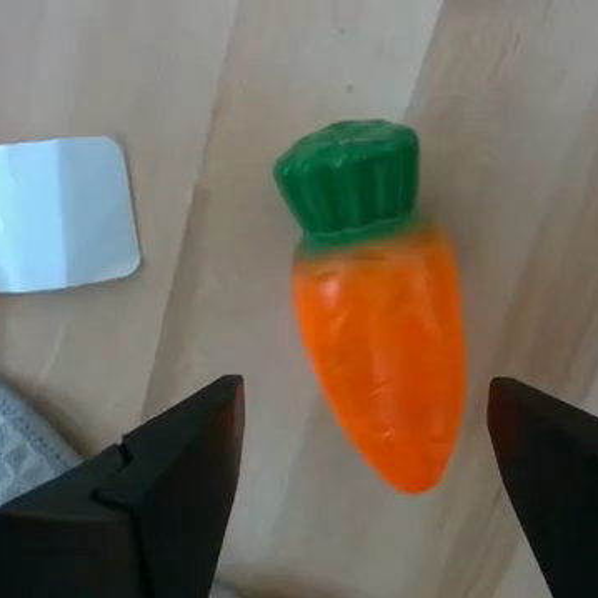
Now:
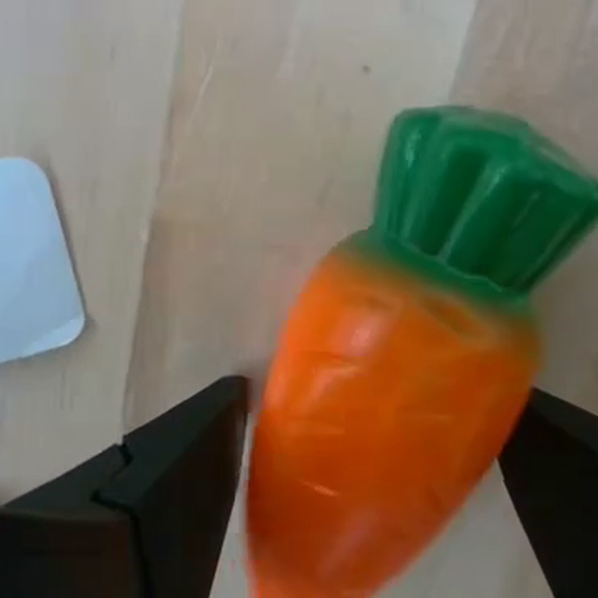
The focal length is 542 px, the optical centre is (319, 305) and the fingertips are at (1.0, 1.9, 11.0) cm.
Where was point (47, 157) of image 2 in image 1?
[123, 138]
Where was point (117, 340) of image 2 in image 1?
[163, 274]
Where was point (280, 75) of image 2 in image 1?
[291, 91]
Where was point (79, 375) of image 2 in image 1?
[132, 300]
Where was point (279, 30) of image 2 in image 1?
[290, 63]
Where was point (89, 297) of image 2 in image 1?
[144, 241]
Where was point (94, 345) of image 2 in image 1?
[146, 277]
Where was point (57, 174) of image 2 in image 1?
[129, 150]
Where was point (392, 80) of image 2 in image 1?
[369, 96]
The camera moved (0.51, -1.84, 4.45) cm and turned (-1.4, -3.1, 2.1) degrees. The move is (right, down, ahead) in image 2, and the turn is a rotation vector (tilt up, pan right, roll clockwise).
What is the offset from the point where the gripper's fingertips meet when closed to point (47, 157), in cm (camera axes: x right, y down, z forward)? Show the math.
In image 1: (123, 138)
Lens distortion: small
Without the rotation = (123, 138) rotated by (1.4, 3.1, -2.1) degrees = (148, 133)
Parallax in x = 148 - 47 = 101 px
Pixels from centre = 148 - 319 = -171 px
Depth = (focal length * move right - pixels from centre * move ahead) / parallax = (542 * 0.51 - (-171) * 4.45) / 101 = (276.42 - (-760.95)) / 101 = 1037.37 / 101 = 10.3 cm
Right of the camera = (x - centre x) * depth / focal length = (47 - 319) * 10.3 / 542 = -5.2 cm
Down from the camera = (y - centre y) * depth / focal length = (157 - 305) * 10.3 / 542 = -2.8 cm
From the fingertips = (right, down, depth) - fingertips = (-5.2, -2.8, 10.3) - (1.0, 1.9, 11.0) = (-6.2, -4.7, -0.7) cm
Would the fingertips close on that exact spot? no
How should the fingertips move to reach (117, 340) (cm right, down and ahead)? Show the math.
In image 1: (163, 274)
Lens distortion: small
Without the rotation = (163, 274) rotated by (1.4, 3.1, -2.1) degrees = (193, 266)
Parallax in x = 193 - 117 = 76 px
Pixels from centre = 193 - 319 = -126 px
Depth = (focal length * move right - pixels from centre * move ahead) / parallax = (542 * 0.51 - (-126) * 4.45) / 76 = (276.42 - (-560.7)) / 76 = 837.12 / 76 = 11.0 cm
Right of the camera = (x - centre x) * depth / focal length = (117 - 319) * 11.0 / 542 = -4.1 cm
Down from the camera = (y - centre y) * depth / focal length = (340 - 305) * 11.0 / 542 = 0.7 cm
From the fingertips = (right, down, depth) - fingertips = (-4.1, 0.7, 11.0) - (1.0, 1.9, 11.0) = (-5.1, -1.2, 0.0) cm
Would the fingertips close on that exact spot? no
